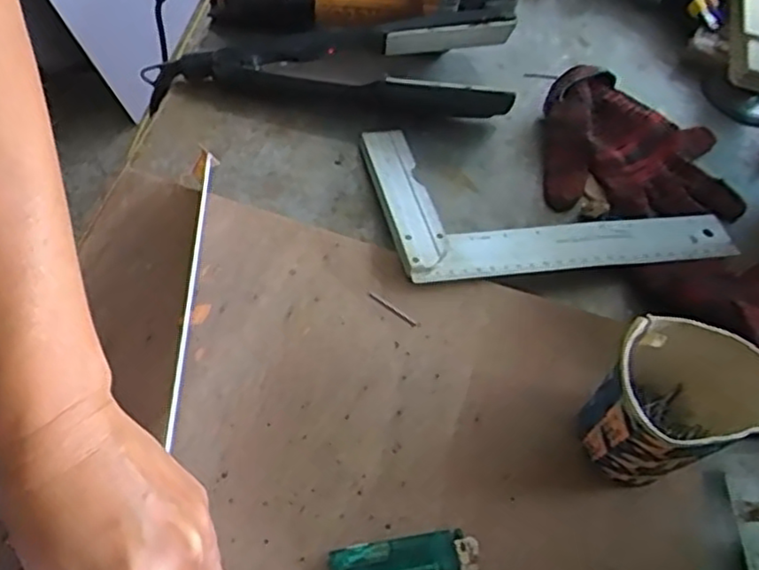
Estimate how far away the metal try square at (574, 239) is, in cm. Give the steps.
Endpoints: (362, 153), (740, 254)
True size ≈ 29.5 cm
Apparent size = sqrt((740 - 362)^2 + (254 - 153)^2) = 391 px
Focal length ≈ 700 px
Depth = focal length * true size / apparent size = 700 * 29.5 / 391 = 52.8 cm
